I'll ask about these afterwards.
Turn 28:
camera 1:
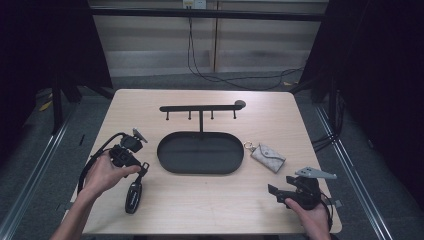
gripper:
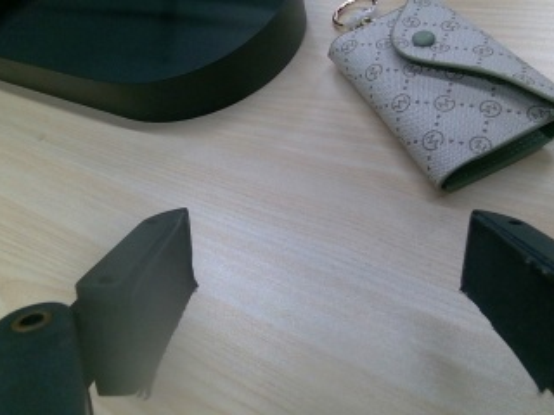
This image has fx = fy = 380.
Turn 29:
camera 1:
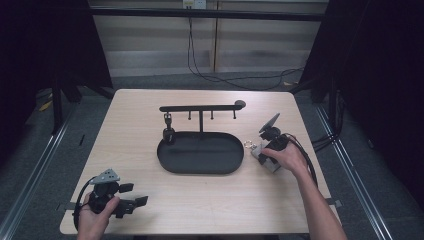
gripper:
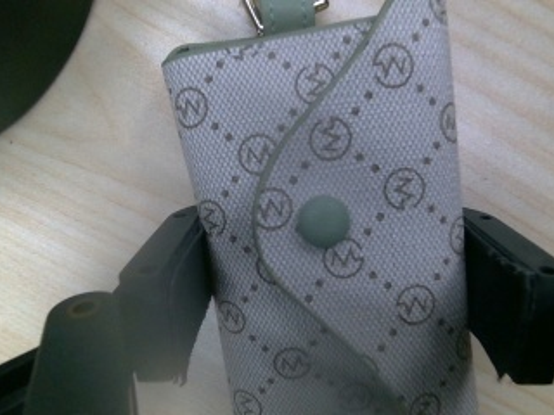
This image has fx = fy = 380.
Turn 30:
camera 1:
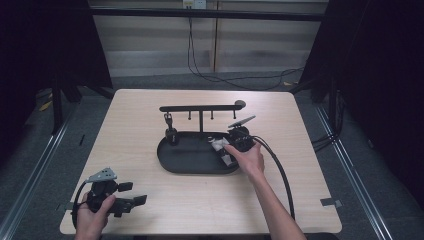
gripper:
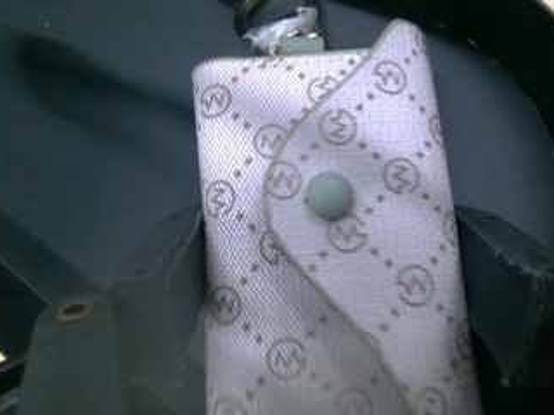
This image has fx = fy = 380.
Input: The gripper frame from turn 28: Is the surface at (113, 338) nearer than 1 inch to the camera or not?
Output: Nope
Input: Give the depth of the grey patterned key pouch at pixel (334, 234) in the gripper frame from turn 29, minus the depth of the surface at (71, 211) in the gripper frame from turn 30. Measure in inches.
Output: -3.4
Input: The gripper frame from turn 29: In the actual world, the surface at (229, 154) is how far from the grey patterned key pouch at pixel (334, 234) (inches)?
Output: 1.0
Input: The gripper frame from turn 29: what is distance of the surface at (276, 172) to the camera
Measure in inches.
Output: 2.6
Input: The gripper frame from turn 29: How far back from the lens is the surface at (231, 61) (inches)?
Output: 2.7
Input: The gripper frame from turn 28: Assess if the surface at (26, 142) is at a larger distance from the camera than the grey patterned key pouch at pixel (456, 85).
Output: Yep
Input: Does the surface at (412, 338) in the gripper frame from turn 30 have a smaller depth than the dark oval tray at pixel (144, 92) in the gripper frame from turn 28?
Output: Yep
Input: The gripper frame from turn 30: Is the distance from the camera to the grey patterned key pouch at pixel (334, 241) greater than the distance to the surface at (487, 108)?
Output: Nope
